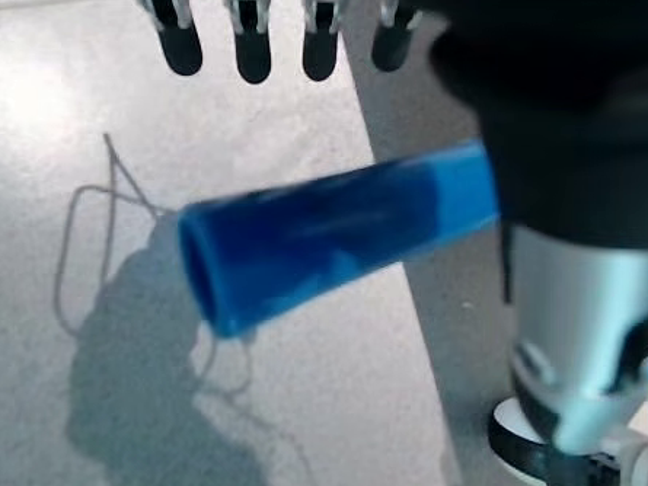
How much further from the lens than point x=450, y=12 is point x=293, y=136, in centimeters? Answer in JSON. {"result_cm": 38.2}
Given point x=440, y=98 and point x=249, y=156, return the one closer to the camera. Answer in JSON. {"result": "point x=249, y=156"}
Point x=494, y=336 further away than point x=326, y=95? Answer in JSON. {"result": true}
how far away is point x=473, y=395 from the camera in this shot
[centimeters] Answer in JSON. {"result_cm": 54.4}
